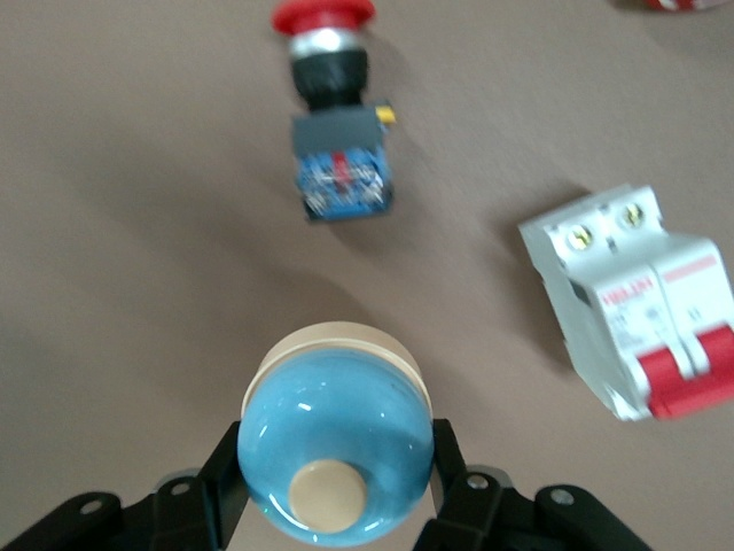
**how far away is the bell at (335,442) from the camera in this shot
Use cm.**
11.5 centimeters

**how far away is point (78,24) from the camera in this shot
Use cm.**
18.4 centimeters

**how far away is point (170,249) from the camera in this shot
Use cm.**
20.1 centimeters

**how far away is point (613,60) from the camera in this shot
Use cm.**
17.4 centimeters

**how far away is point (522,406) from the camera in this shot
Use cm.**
20.3 centimeters

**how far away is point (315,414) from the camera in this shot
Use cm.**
11.7 centimeters

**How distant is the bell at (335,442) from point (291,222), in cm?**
10.7 centimeters

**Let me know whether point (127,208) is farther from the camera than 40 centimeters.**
No

